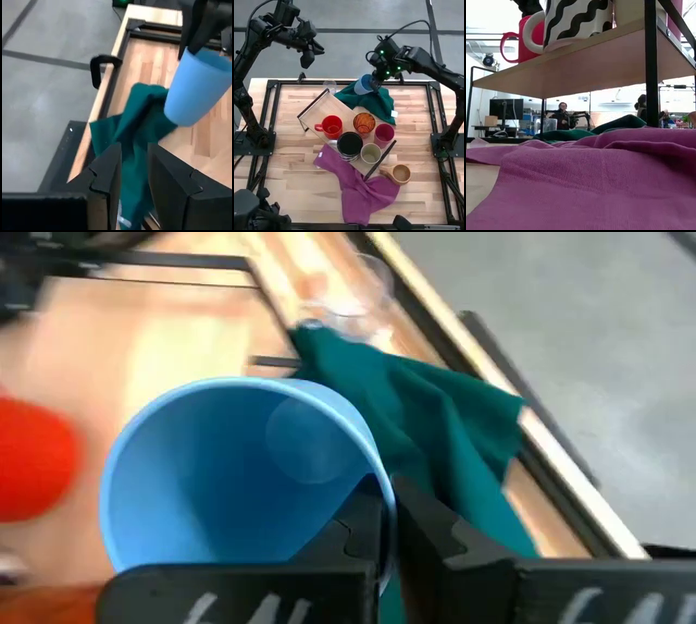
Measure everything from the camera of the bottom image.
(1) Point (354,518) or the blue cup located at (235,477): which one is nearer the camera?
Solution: point (354,518)
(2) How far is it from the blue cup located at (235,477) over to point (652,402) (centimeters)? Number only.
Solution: 153.2
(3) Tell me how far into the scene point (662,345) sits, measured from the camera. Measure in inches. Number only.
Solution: 49.8
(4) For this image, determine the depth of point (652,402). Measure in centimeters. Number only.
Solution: 121.8
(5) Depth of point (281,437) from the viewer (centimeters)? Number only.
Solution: 15.9
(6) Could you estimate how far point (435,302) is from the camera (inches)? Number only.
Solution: 16.7
